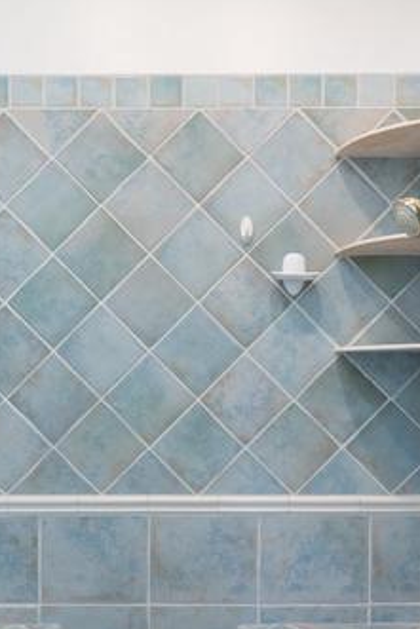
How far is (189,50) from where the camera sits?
2323 millimetres

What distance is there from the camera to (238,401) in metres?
2.24

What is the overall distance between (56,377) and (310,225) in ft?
2.97

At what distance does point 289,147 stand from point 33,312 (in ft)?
3.05

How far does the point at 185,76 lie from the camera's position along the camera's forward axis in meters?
2.31

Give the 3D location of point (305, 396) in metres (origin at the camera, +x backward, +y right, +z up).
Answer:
(-2.25, 0.29, -0.26)

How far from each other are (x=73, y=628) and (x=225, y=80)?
5.67 feet

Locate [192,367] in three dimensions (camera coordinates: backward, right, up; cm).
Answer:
(-225, -5, -17)

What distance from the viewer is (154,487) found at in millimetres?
2224

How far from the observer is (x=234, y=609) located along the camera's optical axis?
7.15 ft

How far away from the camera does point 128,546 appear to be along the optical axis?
86.4 inches

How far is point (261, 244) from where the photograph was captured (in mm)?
2275

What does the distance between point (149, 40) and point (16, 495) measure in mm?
1449

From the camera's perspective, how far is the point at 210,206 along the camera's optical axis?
2277 mm

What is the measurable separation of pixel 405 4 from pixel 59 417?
1655 mm

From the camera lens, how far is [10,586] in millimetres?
2171

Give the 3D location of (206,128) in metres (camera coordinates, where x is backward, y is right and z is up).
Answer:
(-2.30, -0.01, 0.56)

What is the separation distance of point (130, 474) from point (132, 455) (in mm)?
59
